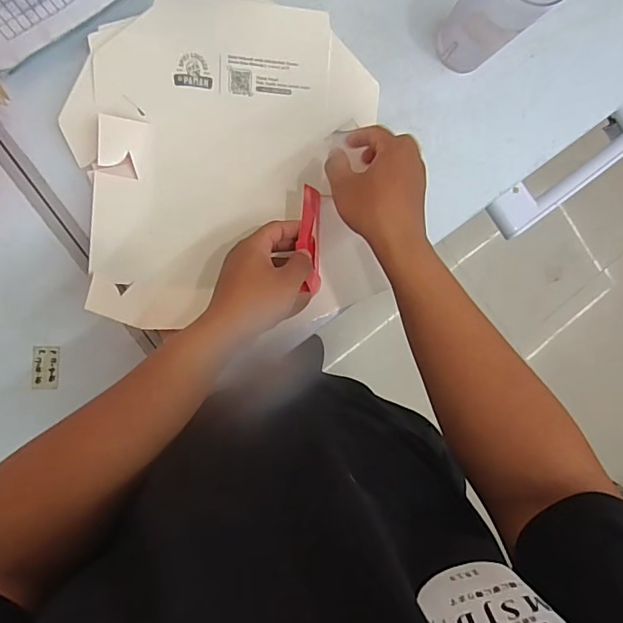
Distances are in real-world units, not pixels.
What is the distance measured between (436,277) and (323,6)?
0.358 meters

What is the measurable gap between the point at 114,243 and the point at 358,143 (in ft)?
0.857

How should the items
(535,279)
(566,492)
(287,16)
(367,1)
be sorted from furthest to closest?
(535,279)
(367,1)
(287,16)
(566,492)

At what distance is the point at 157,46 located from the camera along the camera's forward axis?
475 mm

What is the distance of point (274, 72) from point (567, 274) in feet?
4.373

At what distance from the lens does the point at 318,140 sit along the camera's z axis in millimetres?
519

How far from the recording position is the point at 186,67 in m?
0.483

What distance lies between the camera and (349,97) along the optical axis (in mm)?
508

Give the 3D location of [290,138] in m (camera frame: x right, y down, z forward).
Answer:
(-0.022, -0.187, 0.515)

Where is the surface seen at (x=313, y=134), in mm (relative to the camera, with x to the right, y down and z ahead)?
(3, -192, 516)

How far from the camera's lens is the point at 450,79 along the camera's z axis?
1.818ft

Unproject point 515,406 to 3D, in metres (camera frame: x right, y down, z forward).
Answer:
(0.153, 0.070, 0.357)

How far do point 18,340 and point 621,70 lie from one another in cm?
77.0

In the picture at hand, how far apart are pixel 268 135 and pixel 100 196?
181 millimetres

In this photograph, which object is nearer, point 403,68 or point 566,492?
point 566,492

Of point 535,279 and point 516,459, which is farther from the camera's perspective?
point 535,279

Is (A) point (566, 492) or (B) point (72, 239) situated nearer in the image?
(A) point (566, 492)

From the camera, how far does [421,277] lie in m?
0.385

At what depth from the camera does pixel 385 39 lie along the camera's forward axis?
545 mm

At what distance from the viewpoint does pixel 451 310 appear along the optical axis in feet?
1.237

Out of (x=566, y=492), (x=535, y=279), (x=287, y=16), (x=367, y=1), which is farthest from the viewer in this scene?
(x=535, y=279)

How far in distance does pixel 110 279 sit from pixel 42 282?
0.083m

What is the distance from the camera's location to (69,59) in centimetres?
47.3
